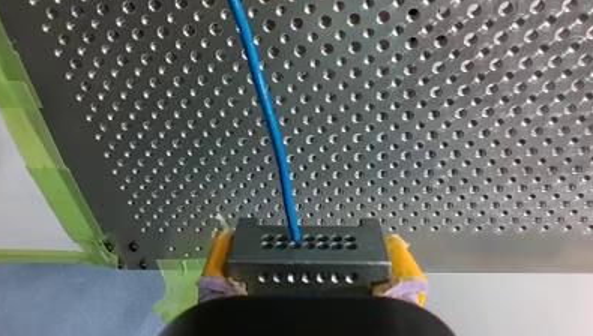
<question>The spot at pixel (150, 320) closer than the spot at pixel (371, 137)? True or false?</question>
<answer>false</answer>
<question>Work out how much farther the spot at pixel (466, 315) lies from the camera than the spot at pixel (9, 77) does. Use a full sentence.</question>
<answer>The depth of the spot at pixel (466, 315) minus the depth of the spot at pixel (9, 77) comes out to 14.9 cm.</answer>
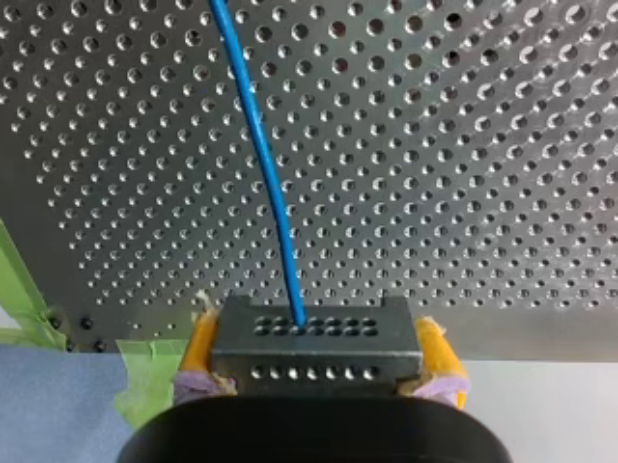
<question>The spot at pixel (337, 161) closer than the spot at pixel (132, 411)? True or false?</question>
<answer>true</answer>
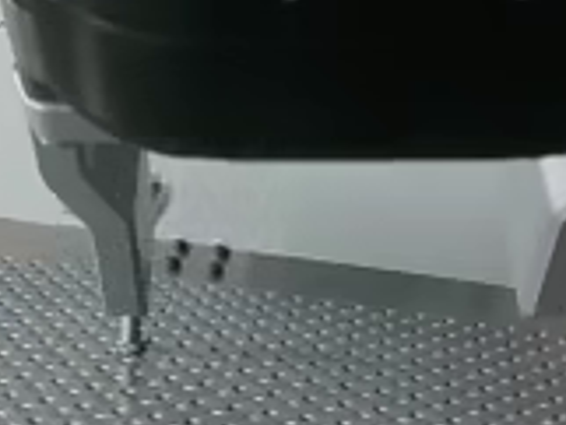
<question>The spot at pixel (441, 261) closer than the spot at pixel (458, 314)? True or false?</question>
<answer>false</answer>
